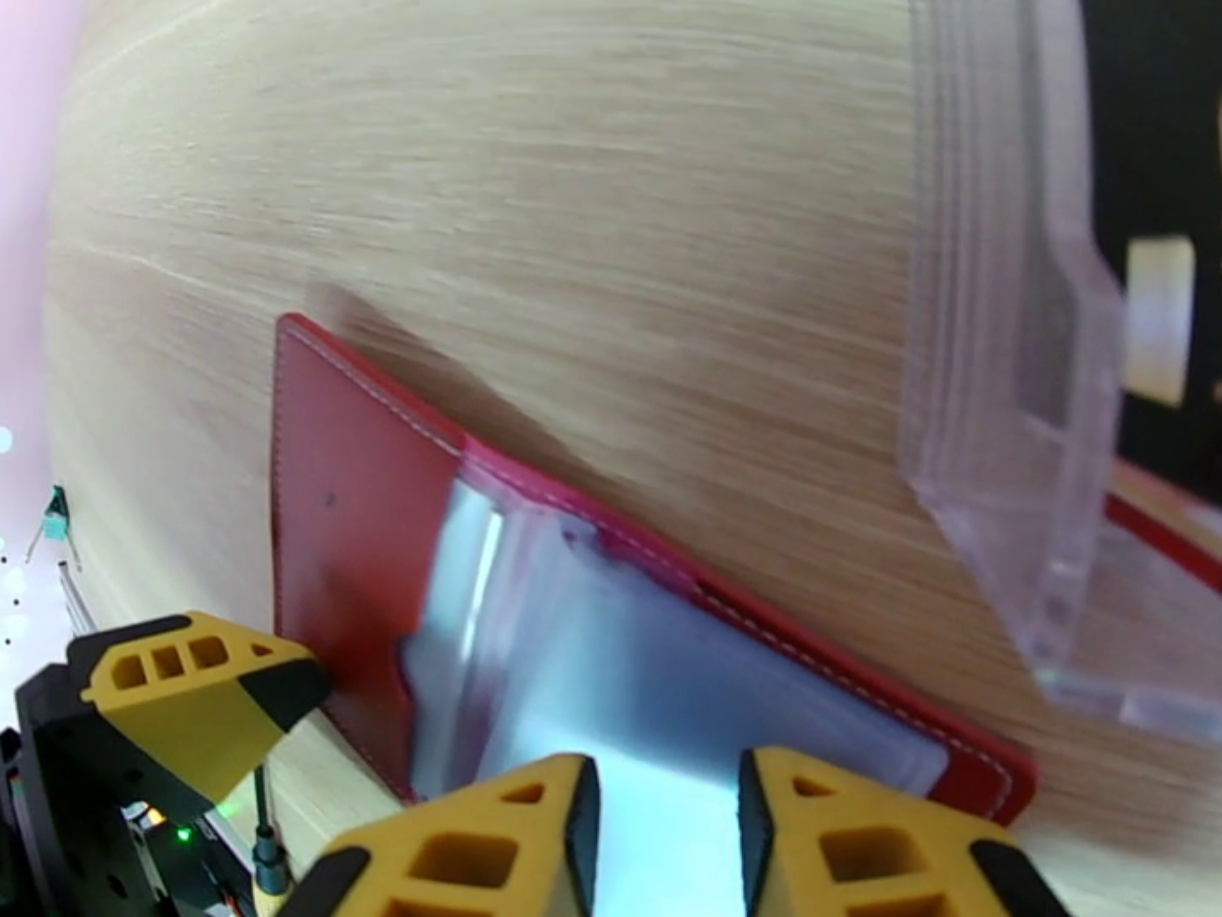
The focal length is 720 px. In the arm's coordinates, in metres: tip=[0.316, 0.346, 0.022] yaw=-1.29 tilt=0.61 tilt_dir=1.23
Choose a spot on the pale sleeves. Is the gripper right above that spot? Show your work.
Pale sleeves: at (637, 688)
Spot straight below the gripper: (711, 742)
Offset right in the image: about -0.013 m
Offset up in the image: about 0.007 m
Image right, in the arm's axes = (cos(yaw), sin(yaw)) = (cos(-1.29), sin(-1.29)) = (0.277, -0.961)
Image up, in the arm's axes = (-sin(yaw), cos(yaw)) = (0.961, 0.277)
Move = offset right * image right + offset up * image up = -0.013 * (0.277, -0.961) + 0.007 * (0.961, 0.277) = (0.003, 0.014) m
New position = tip + move = (0.316, 0.346) + (0.003, 0.014) = (0.319, 0.360) m
Distance to move = sqrt(0.003^2 + 0.014^2) = 0.014 m
Lined up (within 0.02 m)? 0.014 < 0.02, so yes
